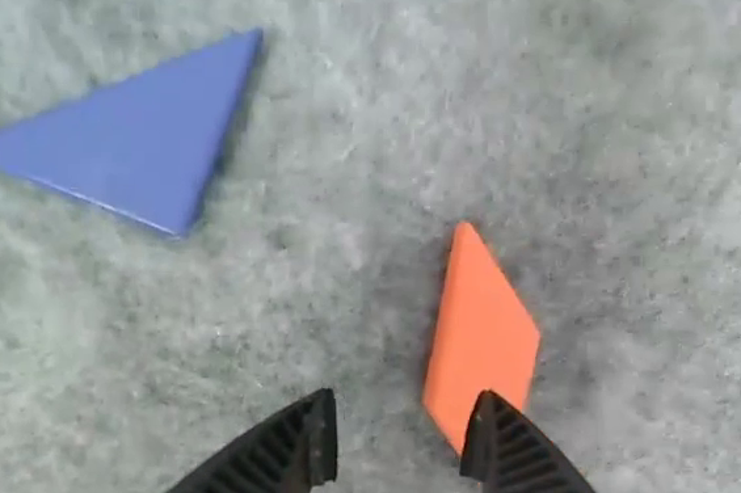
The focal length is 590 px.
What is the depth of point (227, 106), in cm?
13.0
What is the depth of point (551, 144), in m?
0.15
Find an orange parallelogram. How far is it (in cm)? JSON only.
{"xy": [479, 333], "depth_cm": 14.7}
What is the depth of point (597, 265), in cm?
16.2
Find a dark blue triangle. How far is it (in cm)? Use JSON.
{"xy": [129, 130], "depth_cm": 12.7}
